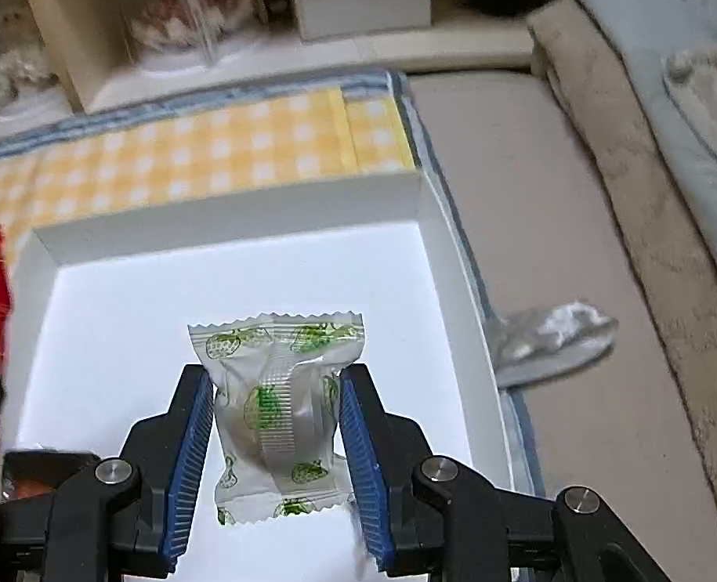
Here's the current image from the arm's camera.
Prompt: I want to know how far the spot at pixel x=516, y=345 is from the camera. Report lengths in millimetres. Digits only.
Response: 314

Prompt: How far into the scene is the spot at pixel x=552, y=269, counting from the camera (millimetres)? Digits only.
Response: 363

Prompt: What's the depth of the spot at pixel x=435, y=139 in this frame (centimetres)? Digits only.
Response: 44.9

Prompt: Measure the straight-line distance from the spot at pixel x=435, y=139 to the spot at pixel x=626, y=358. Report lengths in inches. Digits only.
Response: 10.5

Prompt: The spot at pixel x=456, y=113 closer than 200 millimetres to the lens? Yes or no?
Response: No

